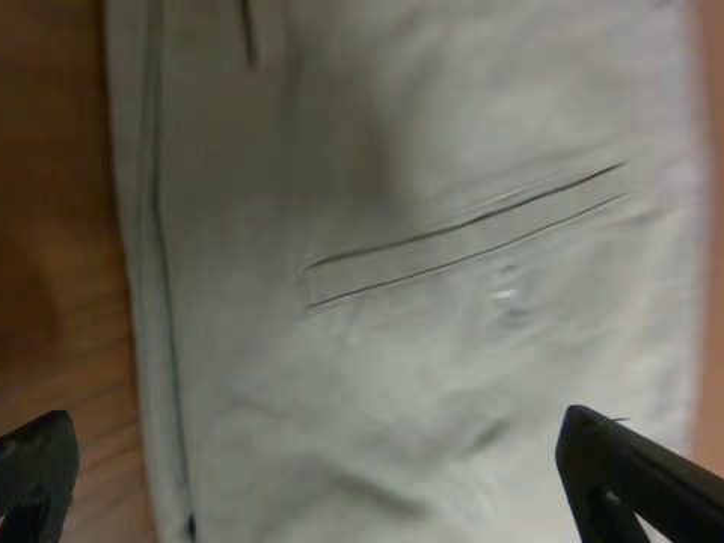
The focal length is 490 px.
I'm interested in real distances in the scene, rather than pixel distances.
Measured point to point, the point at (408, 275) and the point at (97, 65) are 0.111 m apart.
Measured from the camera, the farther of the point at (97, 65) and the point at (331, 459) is the point at (331, 459).
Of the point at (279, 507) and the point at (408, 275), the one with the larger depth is the point at (408, 275).
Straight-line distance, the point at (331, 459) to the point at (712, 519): 0.108 m.
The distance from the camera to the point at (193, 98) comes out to 0.119 m.
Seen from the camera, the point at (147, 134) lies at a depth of 0.115 m.
